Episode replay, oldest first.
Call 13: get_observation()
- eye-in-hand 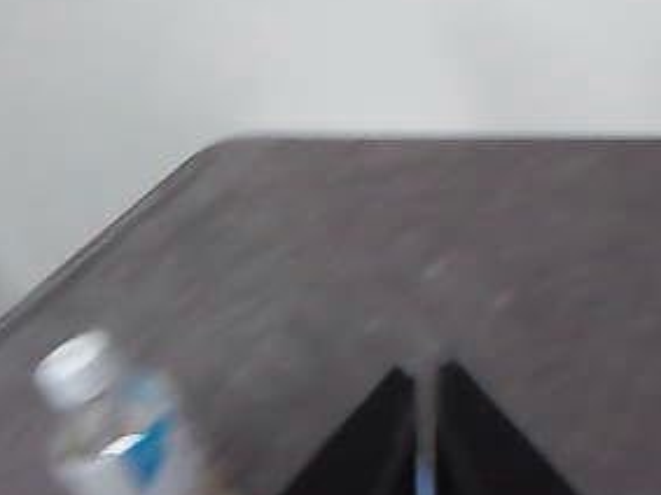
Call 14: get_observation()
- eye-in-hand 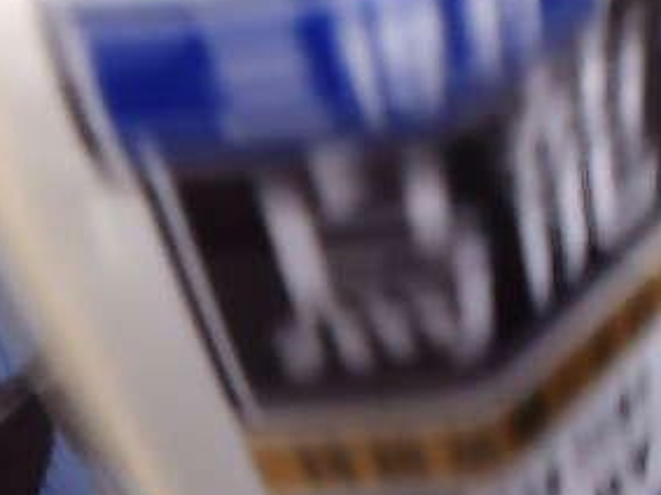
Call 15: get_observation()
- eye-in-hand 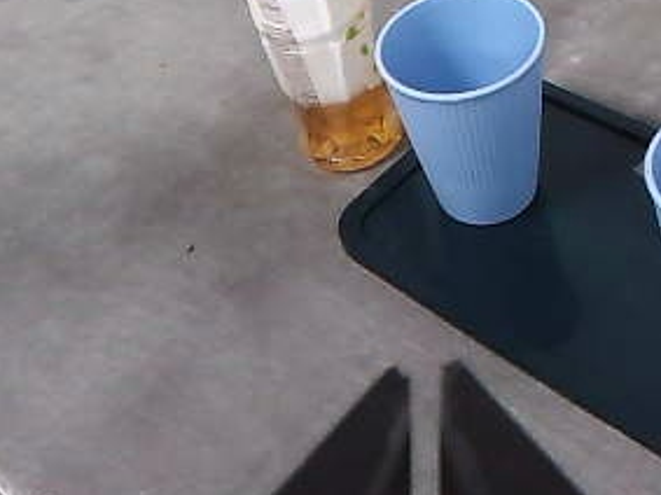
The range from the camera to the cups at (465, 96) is 472 millimetres.
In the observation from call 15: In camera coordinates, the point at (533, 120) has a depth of 511 millimetres.
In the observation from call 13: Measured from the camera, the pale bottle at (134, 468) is 496 millimetres away.
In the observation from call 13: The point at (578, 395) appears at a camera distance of 658 millimetres.
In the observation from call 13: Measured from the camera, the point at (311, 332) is 818 millimetres away.
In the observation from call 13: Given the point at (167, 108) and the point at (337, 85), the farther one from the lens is the point at (167, 108).
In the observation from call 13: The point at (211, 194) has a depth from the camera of 1070 millimetres.
